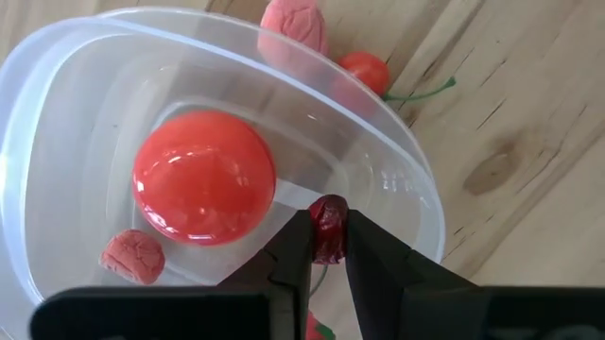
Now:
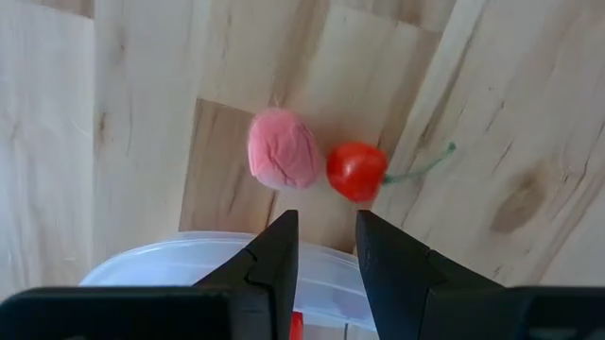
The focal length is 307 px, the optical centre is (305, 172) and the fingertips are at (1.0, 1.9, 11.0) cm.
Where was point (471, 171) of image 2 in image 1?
[460, 120]
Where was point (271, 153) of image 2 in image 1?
[284, 25]
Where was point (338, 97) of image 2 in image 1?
[360, 8]
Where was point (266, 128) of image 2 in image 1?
[285, 1]
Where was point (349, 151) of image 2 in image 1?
[357, 57]
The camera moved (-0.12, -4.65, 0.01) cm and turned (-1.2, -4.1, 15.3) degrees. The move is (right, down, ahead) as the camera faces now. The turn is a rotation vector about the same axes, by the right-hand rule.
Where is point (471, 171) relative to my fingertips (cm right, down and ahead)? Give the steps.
In image 1: (460, 120)
Lens distortion: small
Without the rotation = (460, 120) rotated by (1.2, 4.1, -15.3) degrees = (468, 67)
Disparity in y = 67 − 171 = -104 px
Pixels from centre = 67 − 172 = -105 px
Depth = (focal length × move down − pixels from centre × move ahead) / disparity = (307 × (-4.65) − (-105) × 0.01) / (-104) = (-1427.55 − (-1.05)) / (-104) = -1426.5 / (-104) = 13.7 cm
Right of the camera = (x − centre x) × depth / focal length = (471 − 305) × 13.7 / 307 = 7.4 cm
Down from the camera = (y − centre y) × depth / focal length = (171 − 172) × 13.7 / 307 = 0.0 cm
From the fingertips = (right, down, depth) − fingertips = (7.4, 0.0, 13.7) − (1.0, 1.9, 11.0) = (6.4, -1.9, 2.7) cm
Would closing now pinch that exact spot? no
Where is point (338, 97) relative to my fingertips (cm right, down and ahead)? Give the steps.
In image 1: (360, 8)
Lens distortion: small
Without the rotation = (360, 8) rotated by (1.2, 4.1, -15.3) degrees = (336, -14)
Disparity in y = -14 − 97 = -111 px
Pixels from centre = -14 − 172 = -186 px
Depth = (focal length × move down − pixels from centre × move ahead) / disparity = (307 × (-4.65) − (-186) × 0.01) / (-111) = (-1427.55 − (-1.86)) / (-111) = -1425.69 / (-111) = 12.8 cm
Right of the camera = (x − centre x) × depth / focal length = (338 − 305) × 12.8 / 307 = 1.4 cm
Down from the camera = (y − centre y) × depth / focal length = (97 − 172) × 12.8 / 307 = -3.1 cm
From the fingertips = (right, down, depth) − fingertips = (1.4, -3.1, 12.8) − (1.0, 1.9, 11.0) = (0.4, -5.0, 1.8) cm
Would closing now pinch that exact spot? no
